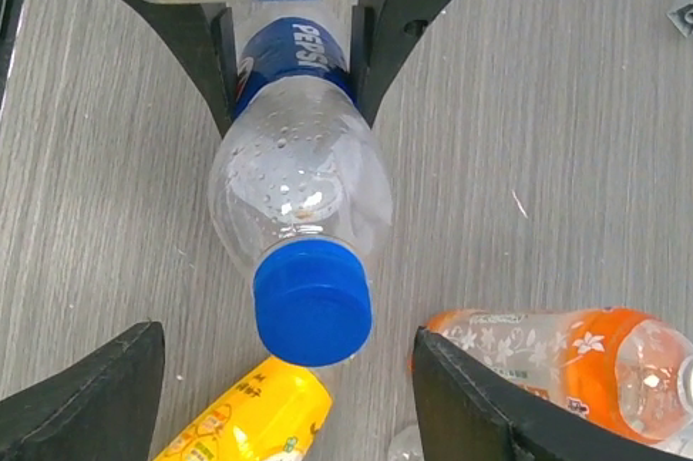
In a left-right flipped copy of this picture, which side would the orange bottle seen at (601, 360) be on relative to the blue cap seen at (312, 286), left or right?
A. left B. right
A
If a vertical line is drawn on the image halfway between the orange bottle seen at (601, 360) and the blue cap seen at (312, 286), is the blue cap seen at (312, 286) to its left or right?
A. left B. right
A
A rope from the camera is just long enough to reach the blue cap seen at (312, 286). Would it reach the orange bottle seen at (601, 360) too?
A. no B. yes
A
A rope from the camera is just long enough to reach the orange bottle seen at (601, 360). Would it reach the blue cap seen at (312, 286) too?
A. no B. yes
B
